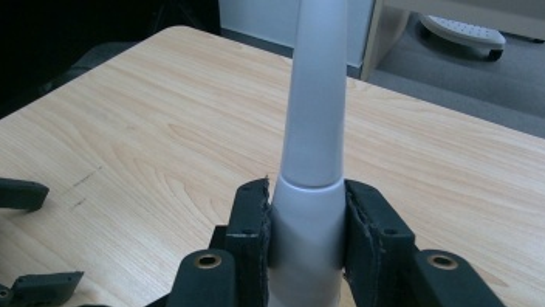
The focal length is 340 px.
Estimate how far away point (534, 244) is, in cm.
25.8
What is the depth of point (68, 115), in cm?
36.2
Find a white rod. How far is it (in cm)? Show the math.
Location: (308, 196)
Endpoints: (275, 184), (342, 188)
Size in pixels = √((342 − 275)² + (188 − 184)²) = 67 px
Actual size ≈ 1.8 cm
Distance = focal length × actual size ÷ size in pixels = 340 × 1.8 ÷ 67 = 9.1 cm
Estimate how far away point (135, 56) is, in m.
0.44
